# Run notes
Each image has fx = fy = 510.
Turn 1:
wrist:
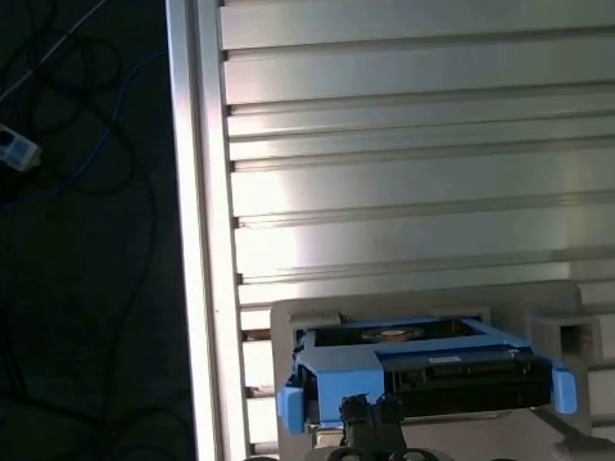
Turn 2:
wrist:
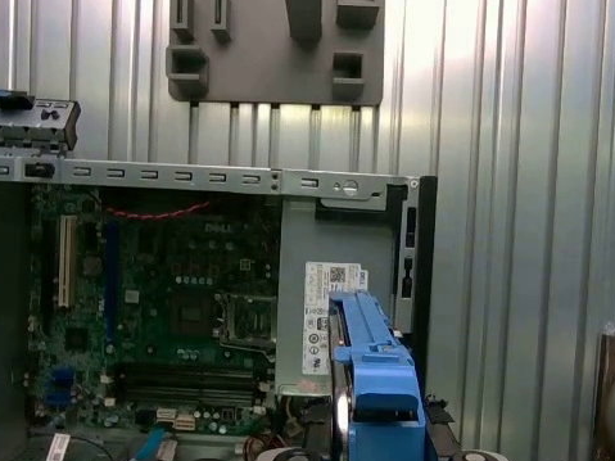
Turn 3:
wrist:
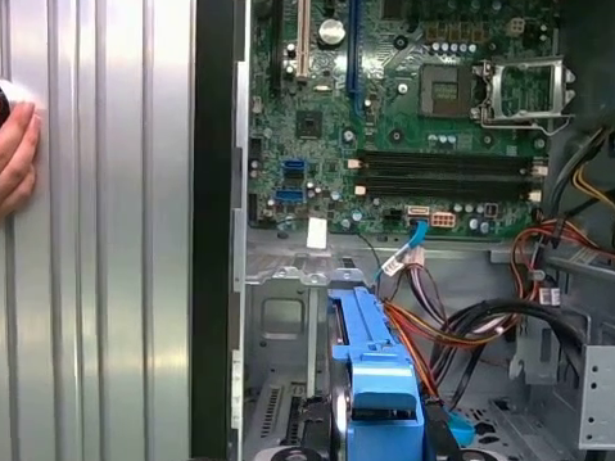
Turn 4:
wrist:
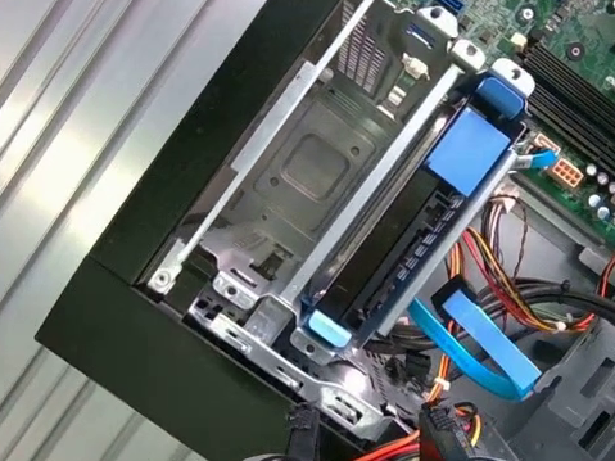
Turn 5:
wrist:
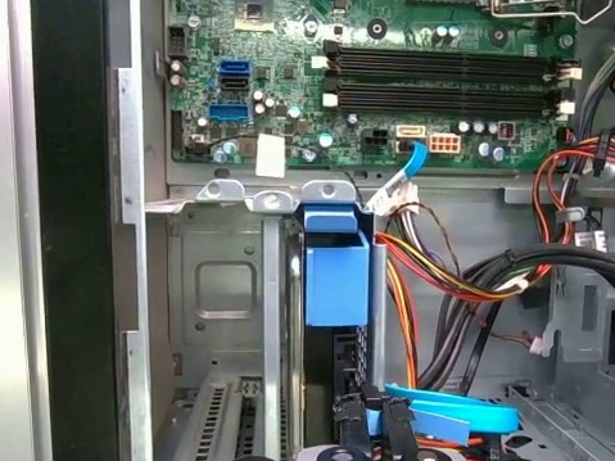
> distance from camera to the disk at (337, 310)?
Estimated at 17 centimeters.
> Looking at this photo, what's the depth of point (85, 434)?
That's 15 centimeters.
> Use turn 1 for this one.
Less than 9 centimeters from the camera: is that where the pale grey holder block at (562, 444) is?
no
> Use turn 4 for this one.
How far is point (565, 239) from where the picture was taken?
Point (565, 239) sits about 34 centimeters away.
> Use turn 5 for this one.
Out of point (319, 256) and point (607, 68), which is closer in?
Point (319, 256) is closer to the camera.
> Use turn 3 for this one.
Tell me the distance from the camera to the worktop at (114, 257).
It's about 44 centimeters away.
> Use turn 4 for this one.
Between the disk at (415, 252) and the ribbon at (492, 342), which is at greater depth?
the disk
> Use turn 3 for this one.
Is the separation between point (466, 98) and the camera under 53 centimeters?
yes
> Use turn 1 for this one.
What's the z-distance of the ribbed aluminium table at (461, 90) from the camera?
Somewhere near 36 centimeters.
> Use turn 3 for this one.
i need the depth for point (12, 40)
Looks like 43 centimeters.
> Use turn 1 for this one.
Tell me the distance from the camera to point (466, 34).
About 36 centimeters.
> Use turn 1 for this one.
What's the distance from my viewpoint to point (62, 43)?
Approximately 119 centimeters.
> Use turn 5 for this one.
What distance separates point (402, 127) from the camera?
The depth is 30 centimeters.
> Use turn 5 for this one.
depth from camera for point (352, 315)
17 centimeters or so.
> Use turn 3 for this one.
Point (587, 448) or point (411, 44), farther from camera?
Probably point (411, 44).
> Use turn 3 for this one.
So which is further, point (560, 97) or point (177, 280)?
The more distant is point (177, 280).
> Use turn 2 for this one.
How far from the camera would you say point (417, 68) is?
About 50 centimeters from the camera.
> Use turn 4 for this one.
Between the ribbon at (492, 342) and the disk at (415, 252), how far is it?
The distance is about 5 centimeters.
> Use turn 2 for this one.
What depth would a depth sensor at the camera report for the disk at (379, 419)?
About 14 centimeters.
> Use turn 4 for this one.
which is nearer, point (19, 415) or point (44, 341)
Looks like point (44, 341).
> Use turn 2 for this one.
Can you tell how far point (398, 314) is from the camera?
It's 33 centimeters away.
